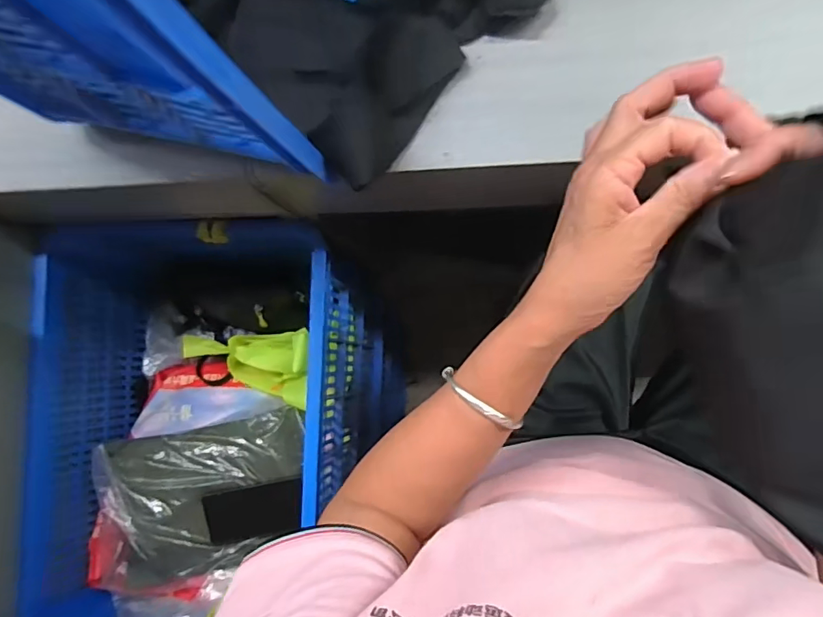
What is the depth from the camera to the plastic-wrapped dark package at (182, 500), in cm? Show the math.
Edges: (99, 511), (302, 468)
Real size across the view ≈ 31.3 cm
Size in pixels = √((302 - 99)² + (511 - 468)²) = 208 px
Focal length ≈ 510 px
Depth = focal length · real size / size in pixels = 510 · 31.3 / 208 = 76.7 cm
